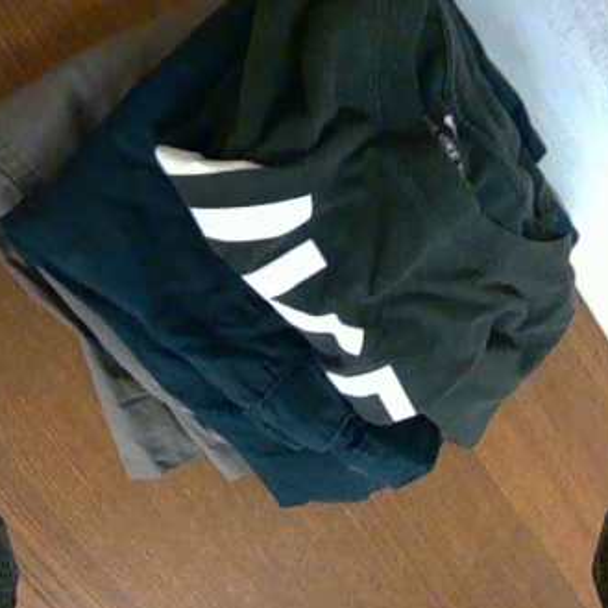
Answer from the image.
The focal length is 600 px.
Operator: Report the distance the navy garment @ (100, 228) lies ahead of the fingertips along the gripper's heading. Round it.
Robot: Roughly 0.20 meters
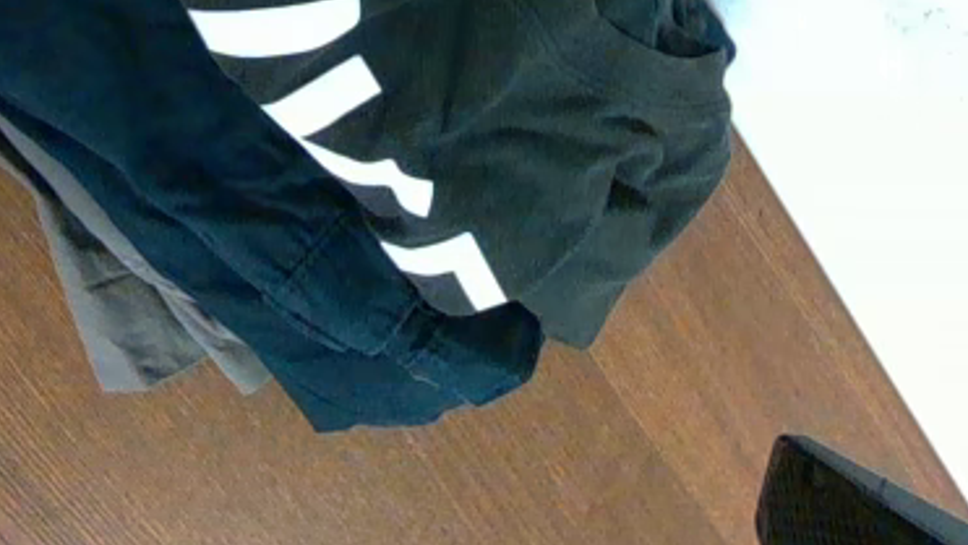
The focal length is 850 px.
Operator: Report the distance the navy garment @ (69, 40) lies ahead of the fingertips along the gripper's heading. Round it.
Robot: Roughly 0.20 meters
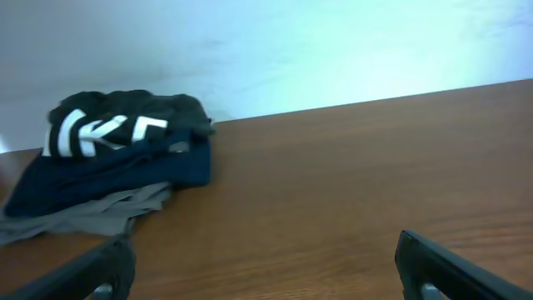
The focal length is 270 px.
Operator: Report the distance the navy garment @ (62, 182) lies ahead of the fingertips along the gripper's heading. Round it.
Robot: Roughly 0.22 meters
